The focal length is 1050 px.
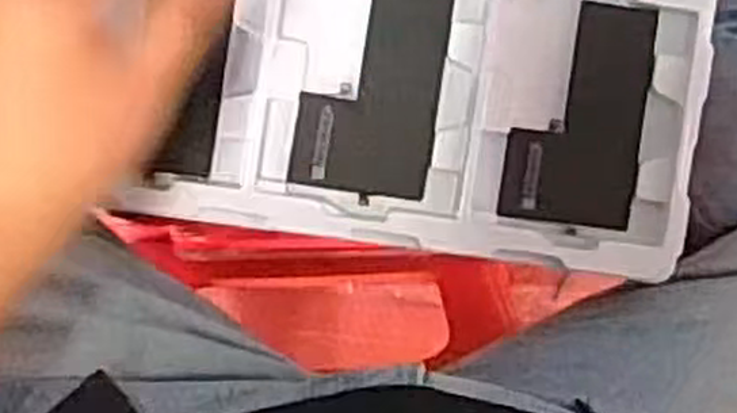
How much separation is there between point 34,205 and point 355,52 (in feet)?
0.646

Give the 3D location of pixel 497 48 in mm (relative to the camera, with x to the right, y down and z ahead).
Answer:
(62, -76, 501)

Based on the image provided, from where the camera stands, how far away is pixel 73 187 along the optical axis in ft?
1.147

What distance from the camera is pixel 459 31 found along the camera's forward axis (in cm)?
49.9

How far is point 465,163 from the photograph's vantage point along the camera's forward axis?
1.650 ft

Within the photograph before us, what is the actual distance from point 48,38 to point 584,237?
0.278 m

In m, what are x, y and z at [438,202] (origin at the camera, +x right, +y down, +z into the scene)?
(0.033, -0.002, 0.503)

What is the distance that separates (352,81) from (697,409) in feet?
0.713

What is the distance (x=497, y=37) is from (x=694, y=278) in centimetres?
16.7

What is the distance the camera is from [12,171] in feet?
1.108

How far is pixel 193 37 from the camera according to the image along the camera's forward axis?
1.187 ft

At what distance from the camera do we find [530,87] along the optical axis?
50.5cm

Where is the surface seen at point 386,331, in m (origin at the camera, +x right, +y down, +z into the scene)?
(0.018, 0.120, 1.018)

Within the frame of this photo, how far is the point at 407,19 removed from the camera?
19.54 inches

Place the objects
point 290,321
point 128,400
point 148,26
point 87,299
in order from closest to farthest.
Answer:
point 148,26 < point 128,400 < point 87,299 < point 290,321

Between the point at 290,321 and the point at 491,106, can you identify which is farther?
the point at 290,321

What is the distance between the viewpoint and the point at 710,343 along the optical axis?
494mm

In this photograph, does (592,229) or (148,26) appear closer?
(148,26)

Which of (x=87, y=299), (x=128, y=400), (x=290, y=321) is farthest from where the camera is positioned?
(x=290, y=321)

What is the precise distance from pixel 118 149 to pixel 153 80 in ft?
0.086

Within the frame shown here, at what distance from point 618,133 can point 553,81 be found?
41mm

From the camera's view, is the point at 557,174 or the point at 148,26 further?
the point at 557,174

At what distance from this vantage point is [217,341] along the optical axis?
483 mm
